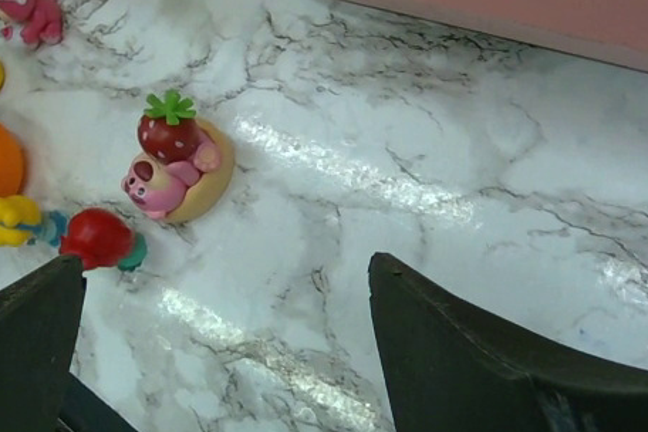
(1) When the marble and the red toy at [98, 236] are slid together sideways, which edge of the marble makes contact, right or left?
1: right
2: left
Solution: 2
(2) After giving the photo a quarter turn to the left, is the gripper below or above the marble?
1: below
2: above
Solution: 1
(3) When packing items in order from the camera's right side to its left side, would the gripper be packed before the red toy?
1: yes
2: no
Solution: 1
(4) Would the strawberry-topped figurine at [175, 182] have to move rightward in the picture to reach its centre?
1: no
2: yes
Solution: 2
